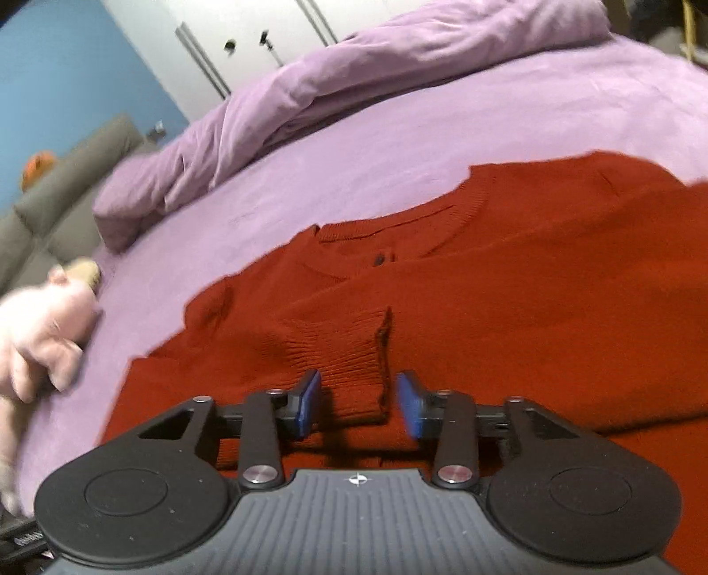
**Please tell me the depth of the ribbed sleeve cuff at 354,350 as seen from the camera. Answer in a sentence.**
From the lens, the ribbed sleeve cuff at 354,350 is about 5.9 in away.

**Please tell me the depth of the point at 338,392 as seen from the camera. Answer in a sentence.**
From the lens, the point at 338,392 is about 5.7 in away.

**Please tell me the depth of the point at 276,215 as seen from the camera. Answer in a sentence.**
From the lens, the point at 276,215 is about 16.1 in away.

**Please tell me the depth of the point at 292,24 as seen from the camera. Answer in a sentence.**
From the lens, the point at 292,24 is about 53.2 in away.

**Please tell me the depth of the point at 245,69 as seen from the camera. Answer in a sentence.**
From the lens, the point at 245,69 is about 62.2 in away.

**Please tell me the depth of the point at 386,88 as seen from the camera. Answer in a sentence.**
From the lens, the point at 386,88 is about 21.7 in away.

